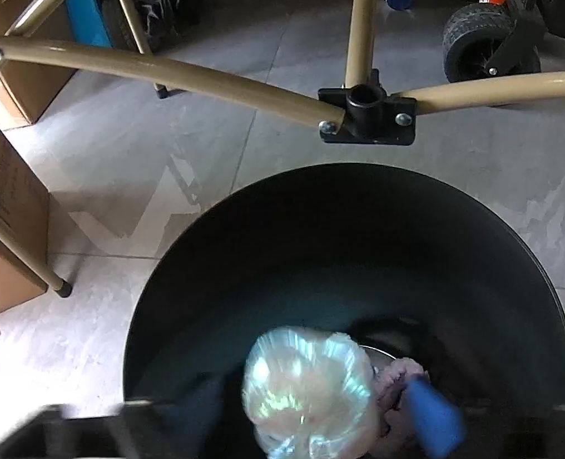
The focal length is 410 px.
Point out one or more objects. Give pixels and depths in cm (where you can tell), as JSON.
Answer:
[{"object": "black bin", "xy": [507, 283], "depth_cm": 20.6}, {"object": "crumpled clear plastic wrapper", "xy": [310, 397]}]

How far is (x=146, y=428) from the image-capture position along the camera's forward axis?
76 millimetres

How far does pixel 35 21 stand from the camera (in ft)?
0.584

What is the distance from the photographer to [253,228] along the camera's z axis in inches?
9.66

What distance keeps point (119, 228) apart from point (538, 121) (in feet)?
2.346

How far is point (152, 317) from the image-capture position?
0.204m

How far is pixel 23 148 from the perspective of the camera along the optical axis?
77.0 cm

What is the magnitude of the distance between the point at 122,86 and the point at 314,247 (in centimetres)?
73.7

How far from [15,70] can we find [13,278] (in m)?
0.509

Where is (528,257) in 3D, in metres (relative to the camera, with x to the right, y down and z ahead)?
(0.124, 0.011, 0.183)

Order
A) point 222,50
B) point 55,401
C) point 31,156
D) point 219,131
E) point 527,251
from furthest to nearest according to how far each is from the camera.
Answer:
1. point 222,50
2. point 31,156
3. point 219,131
4. point 55,401
5. point 527,251

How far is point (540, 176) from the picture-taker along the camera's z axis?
1.782 ft

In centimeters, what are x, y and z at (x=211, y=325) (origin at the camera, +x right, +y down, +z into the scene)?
(-4.5, 6.0, 25.2)

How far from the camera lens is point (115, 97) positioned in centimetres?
79.7

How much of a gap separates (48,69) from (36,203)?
0.416 metres

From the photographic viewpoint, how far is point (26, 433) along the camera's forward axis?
0.069 meters

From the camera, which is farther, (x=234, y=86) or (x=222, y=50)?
(x=222, y=50)

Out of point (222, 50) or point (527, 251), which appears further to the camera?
point (222, 50)
